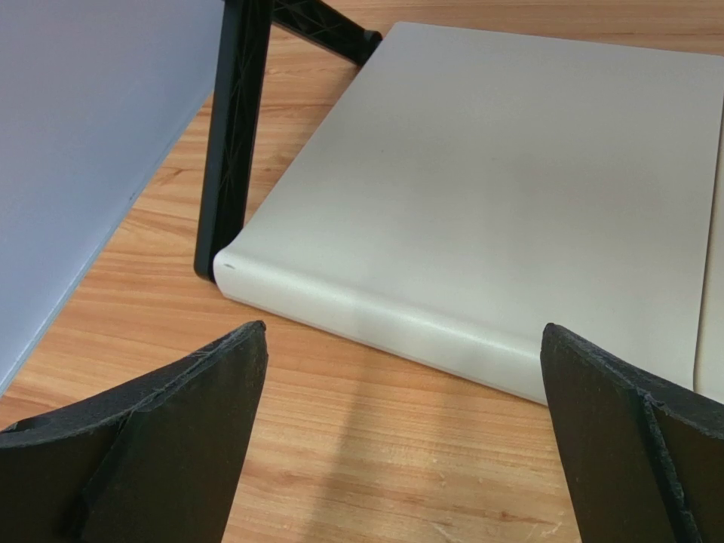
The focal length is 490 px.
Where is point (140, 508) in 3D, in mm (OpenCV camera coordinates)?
(-36, 39, 82)

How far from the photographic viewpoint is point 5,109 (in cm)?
28.9

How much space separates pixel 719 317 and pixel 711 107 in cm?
14.6

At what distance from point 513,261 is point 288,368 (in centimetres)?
12.5

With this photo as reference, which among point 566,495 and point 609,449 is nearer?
point 609,449

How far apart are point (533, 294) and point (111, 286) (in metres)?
0.25

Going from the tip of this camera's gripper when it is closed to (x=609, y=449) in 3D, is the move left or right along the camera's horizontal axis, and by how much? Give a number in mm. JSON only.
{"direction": "right", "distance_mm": 38}

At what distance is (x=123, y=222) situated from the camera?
1.130 ft

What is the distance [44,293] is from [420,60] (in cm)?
28.4

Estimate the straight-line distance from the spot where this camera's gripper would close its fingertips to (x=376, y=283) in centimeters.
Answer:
9.4

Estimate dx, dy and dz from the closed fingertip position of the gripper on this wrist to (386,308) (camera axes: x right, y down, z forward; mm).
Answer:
(0, -3, 84)

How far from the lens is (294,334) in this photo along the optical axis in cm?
26.4

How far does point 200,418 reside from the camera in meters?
0.10

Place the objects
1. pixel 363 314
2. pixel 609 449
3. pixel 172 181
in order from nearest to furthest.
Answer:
1. pixel 609 449
2. pixel 363 314
3. pixel 172 181

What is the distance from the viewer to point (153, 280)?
0.31 m

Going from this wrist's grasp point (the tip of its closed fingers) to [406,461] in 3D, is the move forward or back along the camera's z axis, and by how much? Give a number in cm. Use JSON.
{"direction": "forward", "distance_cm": 6.5}

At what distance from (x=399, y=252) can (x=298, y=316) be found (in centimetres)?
6.2

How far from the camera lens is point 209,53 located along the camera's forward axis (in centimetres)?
41.8

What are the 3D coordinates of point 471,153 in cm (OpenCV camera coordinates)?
(6.5, -6.9, 28.2)

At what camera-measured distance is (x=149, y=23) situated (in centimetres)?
36.8

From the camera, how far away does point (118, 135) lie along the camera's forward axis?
34.8 cm

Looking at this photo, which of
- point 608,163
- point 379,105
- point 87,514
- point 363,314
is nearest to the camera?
point 87,514

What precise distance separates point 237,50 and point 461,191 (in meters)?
0.13

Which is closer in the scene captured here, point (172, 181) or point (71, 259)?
point (71, 259)

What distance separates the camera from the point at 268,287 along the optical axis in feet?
0.84

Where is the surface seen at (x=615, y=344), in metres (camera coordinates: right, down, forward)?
(0.108, 0.031, 0.200)

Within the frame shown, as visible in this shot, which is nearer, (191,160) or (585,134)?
(585,134)
